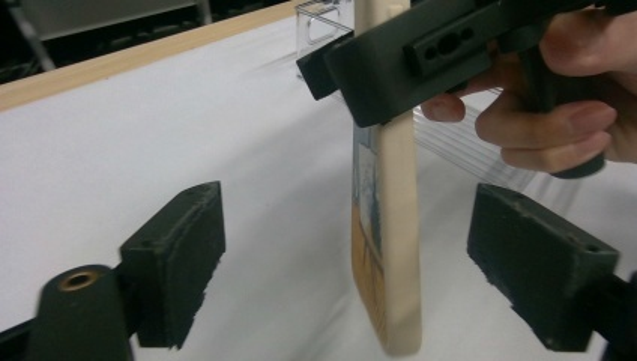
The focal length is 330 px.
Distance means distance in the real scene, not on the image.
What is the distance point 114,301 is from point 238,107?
0.282 m

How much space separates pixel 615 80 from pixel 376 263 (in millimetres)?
142

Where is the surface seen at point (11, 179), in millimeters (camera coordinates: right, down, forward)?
(-228, -1, 241)

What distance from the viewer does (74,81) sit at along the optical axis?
0.338 meters

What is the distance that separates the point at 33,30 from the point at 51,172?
1.376 meters

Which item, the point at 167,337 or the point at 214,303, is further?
the point at 214,303

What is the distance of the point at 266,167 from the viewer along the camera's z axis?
0.265 m

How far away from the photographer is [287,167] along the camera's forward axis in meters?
0.266

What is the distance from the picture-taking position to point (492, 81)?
173 millimetres

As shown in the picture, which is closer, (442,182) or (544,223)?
(544,223)

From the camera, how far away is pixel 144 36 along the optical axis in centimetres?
152.2

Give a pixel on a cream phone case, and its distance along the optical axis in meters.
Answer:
(385, 226), 0.111 meters

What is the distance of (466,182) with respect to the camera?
0.875ft

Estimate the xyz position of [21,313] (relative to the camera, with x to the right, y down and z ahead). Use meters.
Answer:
(-0.163, 0.073, 0.178)

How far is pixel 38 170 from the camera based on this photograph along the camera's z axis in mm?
248

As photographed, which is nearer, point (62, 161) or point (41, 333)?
point (41, 333)

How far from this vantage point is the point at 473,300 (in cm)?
20.0

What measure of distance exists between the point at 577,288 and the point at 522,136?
0.110 meters
